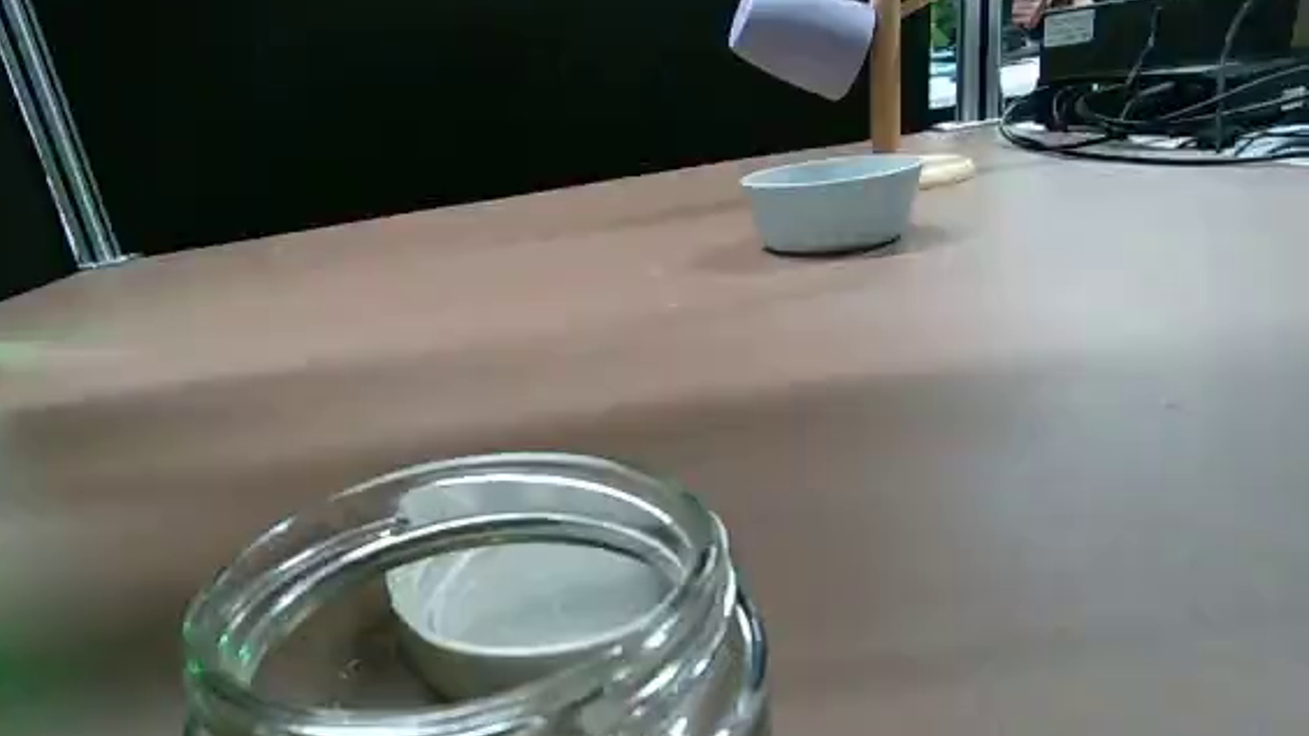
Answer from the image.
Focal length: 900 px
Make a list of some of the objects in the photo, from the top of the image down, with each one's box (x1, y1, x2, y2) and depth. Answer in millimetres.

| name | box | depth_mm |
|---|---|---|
| white bowl | [740, 153, 924, 253] | 558 |
| white bowl | [385, 485, 673, 699] | 152 |

